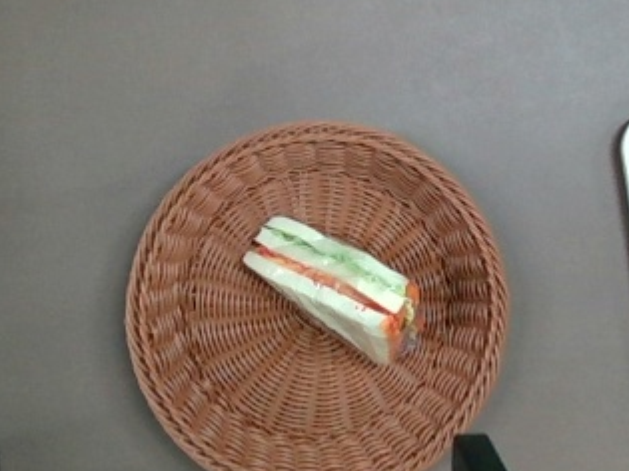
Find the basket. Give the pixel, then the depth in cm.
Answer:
(194, 376), 63.0 cm

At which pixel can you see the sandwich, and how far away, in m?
[336, 288], 0.556 m

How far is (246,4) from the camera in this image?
637mm

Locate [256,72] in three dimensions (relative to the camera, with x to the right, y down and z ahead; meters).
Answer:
(-0.048, -0.136, 0.641)

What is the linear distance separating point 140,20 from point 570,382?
1.563 feet

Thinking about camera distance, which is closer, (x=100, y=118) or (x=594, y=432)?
(x=100, y=118)

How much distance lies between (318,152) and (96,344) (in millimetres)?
239

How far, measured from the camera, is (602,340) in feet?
2.21

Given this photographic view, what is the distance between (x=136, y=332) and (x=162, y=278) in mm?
46

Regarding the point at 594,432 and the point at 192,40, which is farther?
the point at 594,432

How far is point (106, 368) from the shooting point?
0.65 metres

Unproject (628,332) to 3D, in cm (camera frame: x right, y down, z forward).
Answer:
(27.4, 8.4, 67.4)

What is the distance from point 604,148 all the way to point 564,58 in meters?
0.09

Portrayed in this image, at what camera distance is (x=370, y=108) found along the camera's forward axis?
0.65 metres

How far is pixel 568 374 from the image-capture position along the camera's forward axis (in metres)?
0.67

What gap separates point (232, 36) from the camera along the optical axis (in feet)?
2.09

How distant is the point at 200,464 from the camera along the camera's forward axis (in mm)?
597

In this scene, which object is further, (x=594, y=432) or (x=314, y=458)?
(x=594, y=432)

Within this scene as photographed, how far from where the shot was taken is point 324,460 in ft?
2.06
